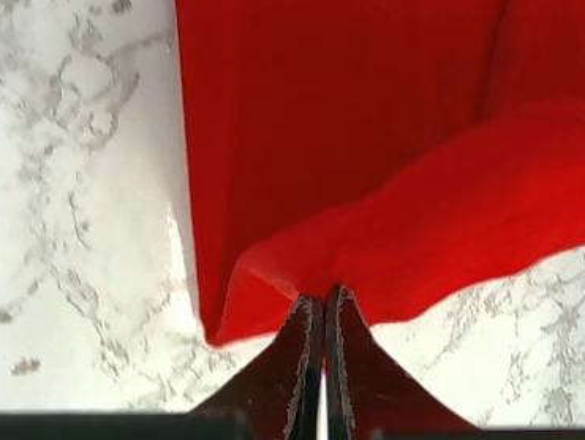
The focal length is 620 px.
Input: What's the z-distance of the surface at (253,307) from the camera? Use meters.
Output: 0.272 meters
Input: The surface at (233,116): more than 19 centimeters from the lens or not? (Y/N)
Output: Y
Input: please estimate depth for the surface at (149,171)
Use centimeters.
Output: 25.0 centimeters
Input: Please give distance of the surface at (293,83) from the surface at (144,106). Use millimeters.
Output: 60 millimeters
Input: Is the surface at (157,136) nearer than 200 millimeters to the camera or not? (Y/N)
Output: N
